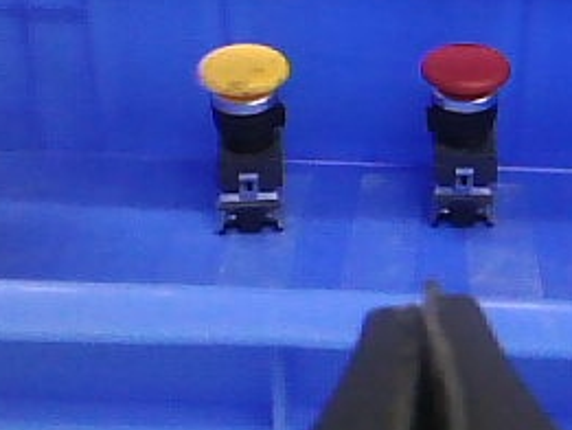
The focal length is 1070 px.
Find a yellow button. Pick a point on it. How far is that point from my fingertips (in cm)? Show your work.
Where the fingertips would meet: at (424, 383), depth ≈ 11.7 cm
Yellow button: at (246, 69), depth ≈ 42.8 cm
Forward = object depth - fingertip depth = 42.8 - 11.7 = 31.1 cm
Right of the fingertips ≈ -6.9 cm
Down from the fingertips ≈ -4.1 cm
Distance = sqrt(forward^2 + right^2 + down^2) = sqrt(31.1^2 + (-6.9)^2 + (-4.1)^2) = 32.1 cm
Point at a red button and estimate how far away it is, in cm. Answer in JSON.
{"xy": [465, 73], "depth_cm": 43.2}
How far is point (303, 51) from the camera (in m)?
0.472
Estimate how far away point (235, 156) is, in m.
0.439
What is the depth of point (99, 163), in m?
0.496
